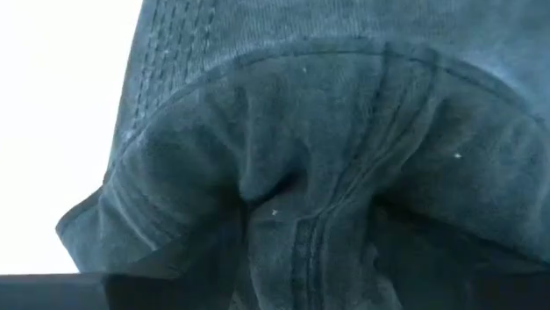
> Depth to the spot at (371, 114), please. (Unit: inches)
3.0 inches.
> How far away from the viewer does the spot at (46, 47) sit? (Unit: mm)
93 millimetres.
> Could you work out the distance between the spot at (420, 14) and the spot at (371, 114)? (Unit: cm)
2.7 centimetres.
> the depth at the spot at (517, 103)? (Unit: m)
0.072 metres.
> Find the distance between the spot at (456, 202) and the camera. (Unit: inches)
3.3 inches.
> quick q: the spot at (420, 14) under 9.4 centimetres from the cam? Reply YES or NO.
YES.
